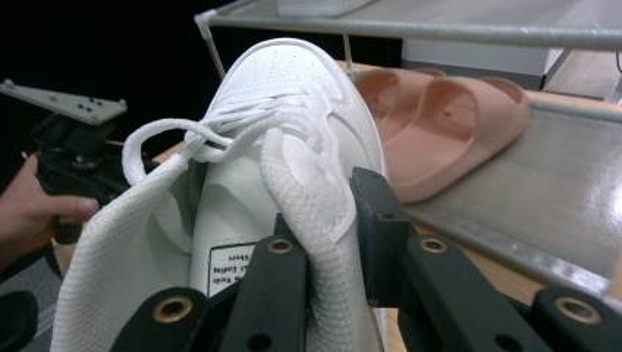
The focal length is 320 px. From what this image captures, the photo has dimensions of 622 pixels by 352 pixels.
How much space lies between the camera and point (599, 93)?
1.43 m

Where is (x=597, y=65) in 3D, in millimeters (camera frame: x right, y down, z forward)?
(1448, -560, 1591)

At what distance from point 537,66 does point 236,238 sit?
1827 millimetres

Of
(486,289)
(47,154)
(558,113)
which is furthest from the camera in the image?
(558,113)

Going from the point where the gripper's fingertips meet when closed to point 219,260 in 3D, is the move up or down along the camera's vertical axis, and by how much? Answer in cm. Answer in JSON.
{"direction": "down", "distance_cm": 1.7}

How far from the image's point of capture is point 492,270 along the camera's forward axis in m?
0.27

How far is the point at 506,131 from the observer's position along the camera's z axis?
357 mm

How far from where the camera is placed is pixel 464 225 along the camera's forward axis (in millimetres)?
303

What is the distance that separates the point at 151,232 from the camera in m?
0.10

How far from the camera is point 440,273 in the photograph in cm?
6.4

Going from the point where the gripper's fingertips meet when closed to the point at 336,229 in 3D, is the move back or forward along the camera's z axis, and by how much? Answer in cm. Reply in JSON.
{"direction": "back", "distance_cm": 3.1}

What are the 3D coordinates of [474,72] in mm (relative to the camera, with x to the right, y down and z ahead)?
(873, -551, 1674)

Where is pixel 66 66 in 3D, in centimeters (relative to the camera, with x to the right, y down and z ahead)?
(-65.0, -29.4, 84.4)

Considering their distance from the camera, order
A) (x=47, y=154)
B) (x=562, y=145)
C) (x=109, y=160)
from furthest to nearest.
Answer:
(x=562, y=145) > (x=109, y=160) > (x=47, y=154)

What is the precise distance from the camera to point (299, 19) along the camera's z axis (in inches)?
10.99

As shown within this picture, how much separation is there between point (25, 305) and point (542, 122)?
67.7cm

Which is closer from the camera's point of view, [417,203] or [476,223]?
[476,223]

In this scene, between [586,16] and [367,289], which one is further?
[586,16]

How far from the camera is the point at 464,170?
0.34 m

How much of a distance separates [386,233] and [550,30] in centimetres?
16.1

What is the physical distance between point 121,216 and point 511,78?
190.8 cm

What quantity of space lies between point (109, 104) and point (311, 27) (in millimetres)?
211

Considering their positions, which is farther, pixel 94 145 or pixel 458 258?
pixel 94 145

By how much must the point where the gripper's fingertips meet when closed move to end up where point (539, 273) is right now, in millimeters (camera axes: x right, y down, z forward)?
(174, 69, 140)

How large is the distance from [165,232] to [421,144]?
0.32 meters

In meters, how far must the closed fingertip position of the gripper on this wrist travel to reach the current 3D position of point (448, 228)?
0.23

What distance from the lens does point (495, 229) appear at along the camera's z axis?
293 mm
